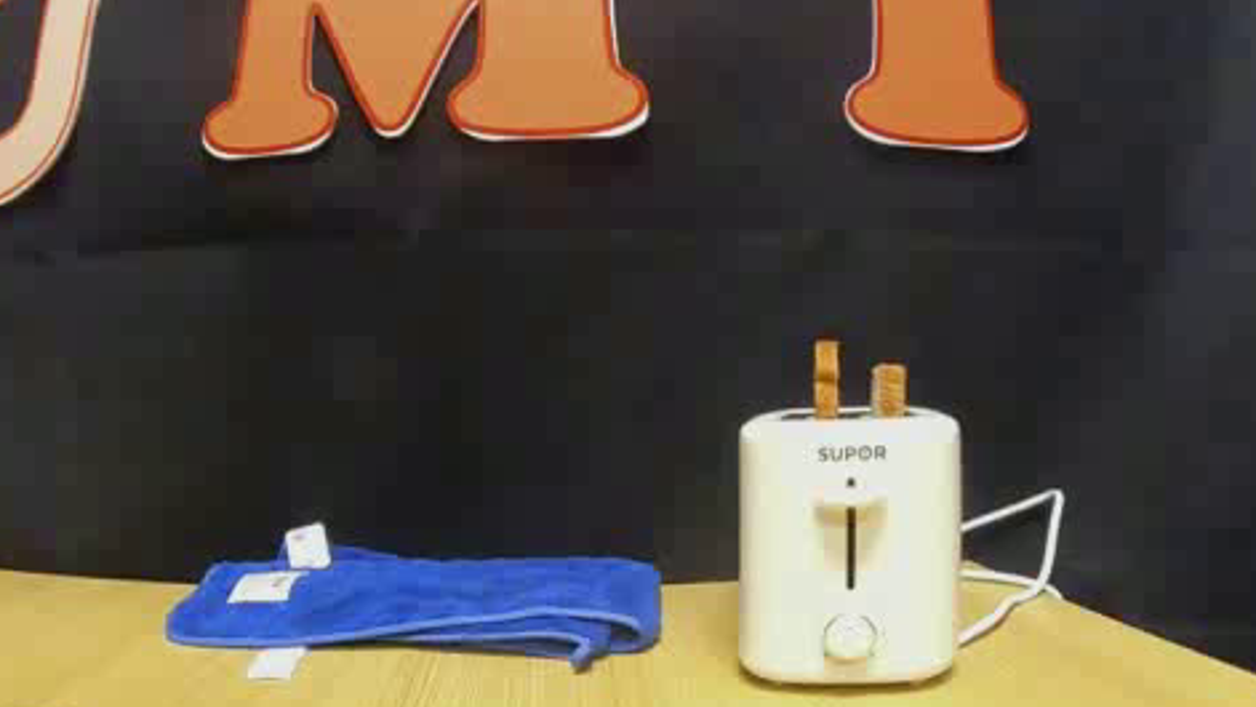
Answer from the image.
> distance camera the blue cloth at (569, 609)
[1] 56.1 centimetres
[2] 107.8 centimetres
[1]
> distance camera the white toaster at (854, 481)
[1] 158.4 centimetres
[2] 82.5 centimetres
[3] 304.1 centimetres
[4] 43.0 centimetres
[4]
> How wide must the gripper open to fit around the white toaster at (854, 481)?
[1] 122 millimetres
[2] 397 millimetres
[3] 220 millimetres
[1]
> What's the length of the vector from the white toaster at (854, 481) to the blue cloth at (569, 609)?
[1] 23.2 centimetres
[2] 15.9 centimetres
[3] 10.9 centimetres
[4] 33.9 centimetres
[1]
